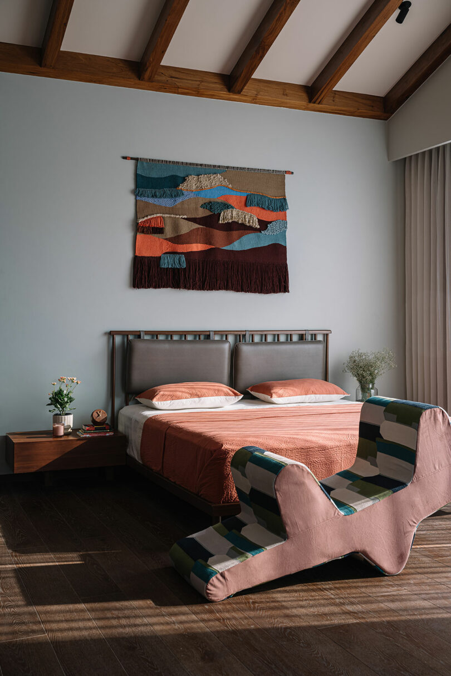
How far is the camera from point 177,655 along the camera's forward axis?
2047mm

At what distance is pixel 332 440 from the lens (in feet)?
10.9

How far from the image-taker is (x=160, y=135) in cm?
493

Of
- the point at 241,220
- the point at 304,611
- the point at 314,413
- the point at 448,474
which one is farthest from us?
the point at 241,220

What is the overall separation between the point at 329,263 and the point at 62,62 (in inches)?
109

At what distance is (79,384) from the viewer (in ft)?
15.2

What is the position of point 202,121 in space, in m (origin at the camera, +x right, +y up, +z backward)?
(-0.19, 1.81, -5.08)

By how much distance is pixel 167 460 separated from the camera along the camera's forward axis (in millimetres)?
3578

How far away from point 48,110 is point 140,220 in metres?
1.05

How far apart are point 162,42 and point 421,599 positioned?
396 cm

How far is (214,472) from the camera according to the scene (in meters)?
3.04

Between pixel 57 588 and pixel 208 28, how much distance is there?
3.98 m

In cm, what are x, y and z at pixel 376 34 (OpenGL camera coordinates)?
(121, 243, -488)

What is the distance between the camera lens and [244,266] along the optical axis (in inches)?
204

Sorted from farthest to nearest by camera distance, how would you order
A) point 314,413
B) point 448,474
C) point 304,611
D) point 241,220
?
point 241,220 → point 314,413 → point 448,474 → point 304,611

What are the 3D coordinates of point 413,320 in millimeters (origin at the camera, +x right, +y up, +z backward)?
(1771, 168, -5738)

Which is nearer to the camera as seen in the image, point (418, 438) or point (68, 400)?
point (418, 438)

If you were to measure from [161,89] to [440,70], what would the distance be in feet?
7.74

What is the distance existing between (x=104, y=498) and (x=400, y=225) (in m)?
3.79

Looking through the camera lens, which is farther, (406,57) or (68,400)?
(406,57)

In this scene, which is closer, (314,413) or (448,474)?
(448,474)

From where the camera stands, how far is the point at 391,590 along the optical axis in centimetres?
256

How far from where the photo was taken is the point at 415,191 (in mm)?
5680
